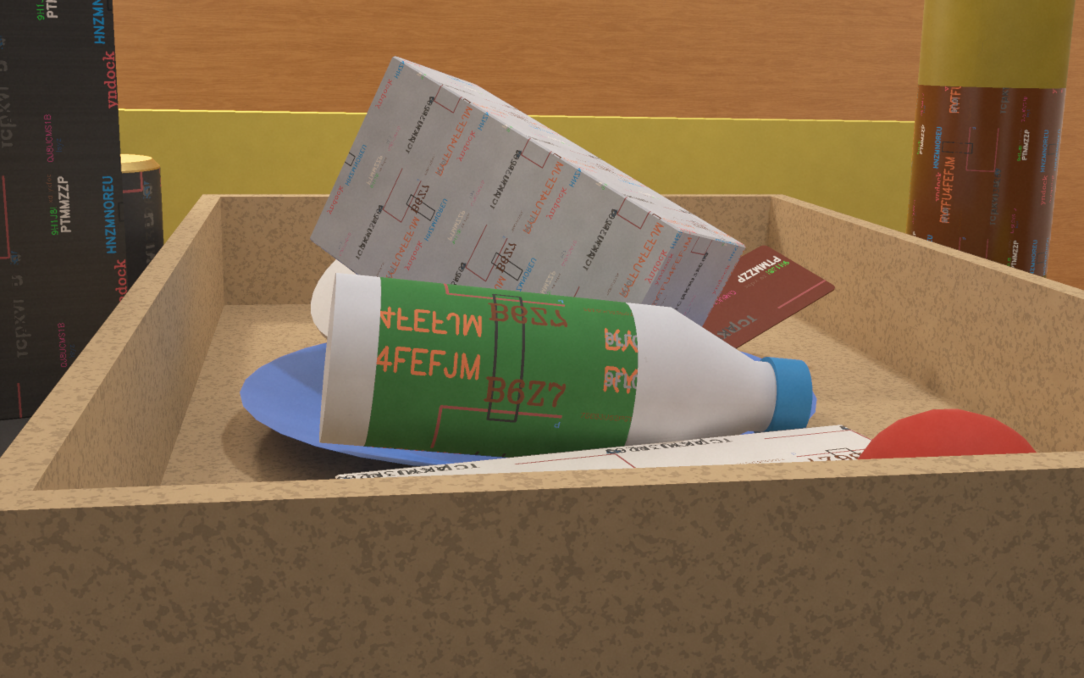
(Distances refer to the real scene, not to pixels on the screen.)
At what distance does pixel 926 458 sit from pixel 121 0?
345.4cm

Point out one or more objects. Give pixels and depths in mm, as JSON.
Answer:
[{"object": "box", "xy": [508, 206], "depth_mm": 540}, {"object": "card", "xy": [762, 296], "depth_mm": 690}]

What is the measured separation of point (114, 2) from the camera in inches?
134.24

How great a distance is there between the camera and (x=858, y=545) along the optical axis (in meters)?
0.307

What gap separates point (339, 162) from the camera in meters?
1.012

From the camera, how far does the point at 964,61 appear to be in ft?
2.517

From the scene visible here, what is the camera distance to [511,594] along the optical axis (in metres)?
0.295

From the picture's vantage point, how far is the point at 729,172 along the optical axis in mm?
1032

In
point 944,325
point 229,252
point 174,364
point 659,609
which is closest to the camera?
point 659,609

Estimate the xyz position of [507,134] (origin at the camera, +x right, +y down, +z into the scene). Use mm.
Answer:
(-14, -86, 542)

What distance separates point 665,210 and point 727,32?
369.0 centimetres

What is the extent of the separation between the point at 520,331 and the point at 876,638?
16.6 centimetres

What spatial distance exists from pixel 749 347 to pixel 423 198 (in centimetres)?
27.0

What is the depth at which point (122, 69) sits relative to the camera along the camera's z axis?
3.452 meters

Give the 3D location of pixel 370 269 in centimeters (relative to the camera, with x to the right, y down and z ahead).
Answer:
(-7.7, -3.2, 57.9)

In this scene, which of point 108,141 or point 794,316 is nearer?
point 108,141

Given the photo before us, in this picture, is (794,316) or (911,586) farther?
(794,316)

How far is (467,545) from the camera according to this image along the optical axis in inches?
11.42
